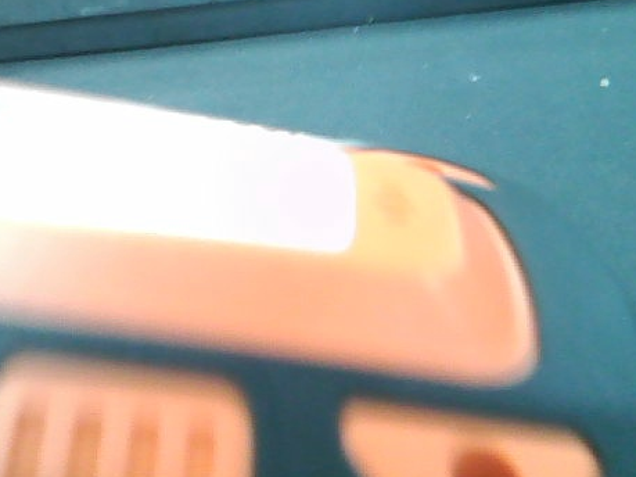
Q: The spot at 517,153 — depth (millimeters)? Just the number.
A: 438
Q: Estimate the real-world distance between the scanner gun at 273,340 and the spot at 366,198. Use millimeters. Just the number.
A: 24
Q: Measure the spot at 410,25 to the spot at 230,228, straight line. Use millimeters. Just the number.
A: 662
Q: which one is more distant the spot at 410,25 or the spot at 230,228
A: spot at 410,25
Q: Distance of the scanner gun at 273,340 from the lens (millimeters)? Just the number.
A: 60
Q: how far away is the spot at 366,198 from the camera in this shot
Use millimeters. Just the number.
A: 77
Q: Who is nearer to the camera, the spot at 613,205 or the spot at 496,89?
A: spot at 613,205
